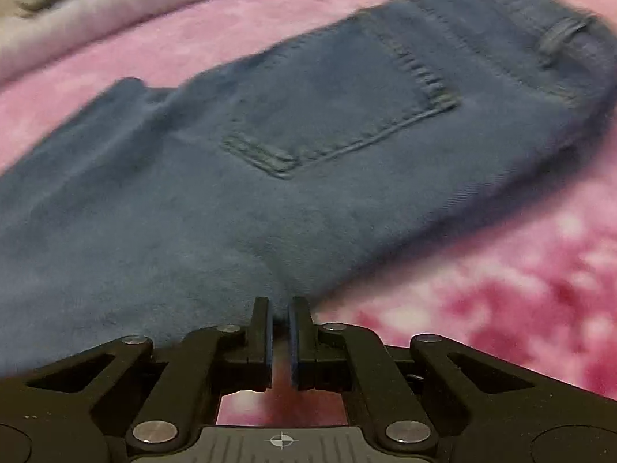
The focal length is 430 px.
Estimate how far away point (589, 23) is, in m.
0.176
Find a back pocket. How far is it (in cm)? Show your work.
Pixel: (334, 89)
Edge pixels: (227, 133), (415, 57)
Size in pixels = √((415 − 227)² + (133 − 57)²) = 203 px
Actual size ≈ 12.3 cm
Distance = focal length × actual size ÷ size in pixels = 430 × 12.3 ÷ 203 = 26.1 cm
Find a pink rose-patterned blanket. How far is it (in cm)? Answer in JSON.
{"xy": [610, 287], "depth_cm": 13.0}
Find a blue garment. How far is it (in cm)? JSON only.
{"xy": [274, 175], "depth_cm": 22.0}
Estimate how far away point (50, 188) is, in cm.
27.3
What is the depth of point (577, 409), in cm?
5.3
